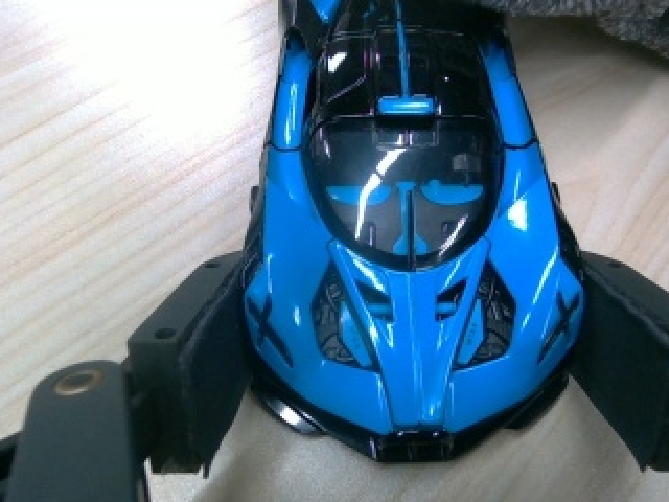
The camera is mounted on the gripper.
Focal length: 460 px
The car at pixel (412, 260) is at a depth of 79 millimeters.
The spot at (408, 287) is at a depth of 77 millimeters.
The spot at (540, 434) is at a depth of 93 millimeters.
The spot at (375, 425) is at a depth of 72 millimeters.
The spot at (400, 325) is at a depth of 75 millimeters.
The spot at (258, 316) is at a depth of 78 millimeters.
